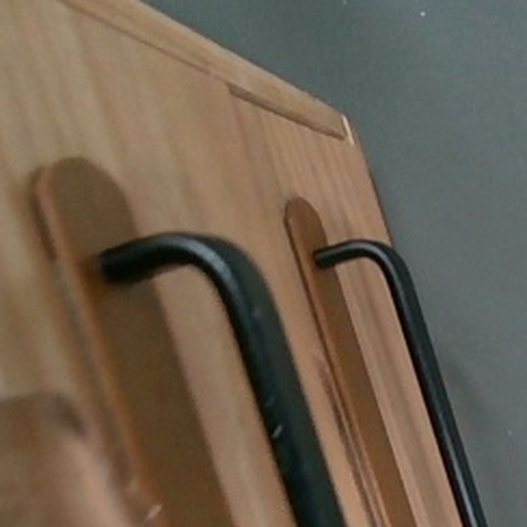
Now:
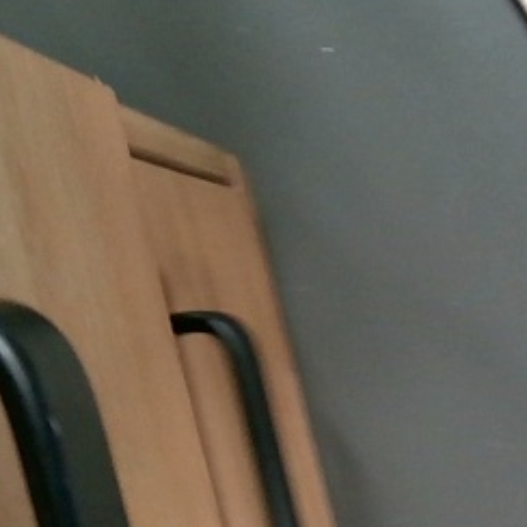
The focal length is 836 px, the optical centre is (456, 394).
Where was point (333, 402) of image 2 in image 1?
[447, 330]
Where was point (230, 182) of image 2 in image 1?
[344, 137]
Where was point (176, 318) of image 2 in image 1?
[341, 247]
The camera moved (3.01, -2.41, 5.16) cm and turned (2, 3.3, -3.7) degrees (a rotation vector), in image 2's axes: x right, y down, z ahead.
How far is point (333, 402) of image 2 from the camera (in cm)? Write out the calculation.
Same point in image 1: (447, 330)
Lens distortion: small
With the camera's turn undone = (447, 330) rotated by (-2, -3.3, 3.7) degrees = (402, 357)
Disparity in x = 402 - 333 = 69 px
Pixels from centre = 402 - 456 = -54 px
Depth = (focal length * move right - pixels from centre * move ahead) / disparity = (836 * 3.01 - (-54) * 5.16) / 69 = (2516.36 - (-278.64)) / 69 = 2795 / 69 = 40.5 cm
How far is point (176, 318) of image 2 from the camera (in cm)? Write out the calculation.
Same point in image 1: (341, 247)
Lens distortion: small
With the camera's turn undone = (341, 247) rotated by (-2, -3.3, 3.7) degrees = (301, 267)
Disparity in x = 301 - 176 = 125 px
Pixels from centre = 301 - 456 = -155 px
Depth = (focal length * move right - pixels from centre * move ahead) / disparity = (836 * 3.01 - (-155) * 5.16) / 125 = (2516.36 - (-799.8)) / 125 = 3316.16 / 125 = 26.5 cm
